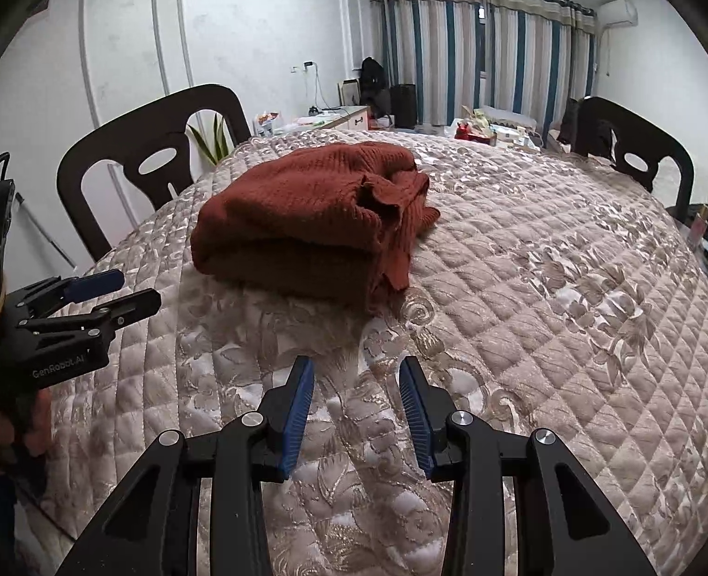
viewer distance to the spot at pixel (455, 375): 15 cm.
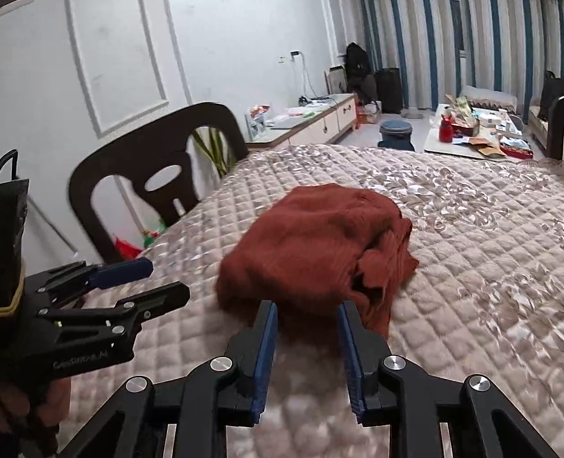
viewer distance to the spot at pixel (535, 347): 16 cm.
